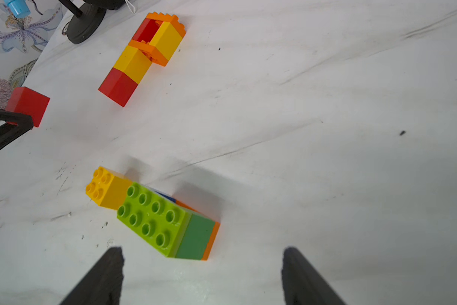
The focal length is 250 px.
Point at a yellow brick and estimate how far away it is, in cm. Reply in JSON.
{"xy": [133, 63], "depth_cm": 36.1}
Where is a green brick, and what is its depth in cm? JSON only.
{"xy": [158, 220], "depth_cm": 19.2}
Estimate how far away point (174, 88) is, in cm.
33.3
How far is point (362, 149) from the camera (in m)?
0.19
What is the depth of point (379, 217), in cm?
17.1
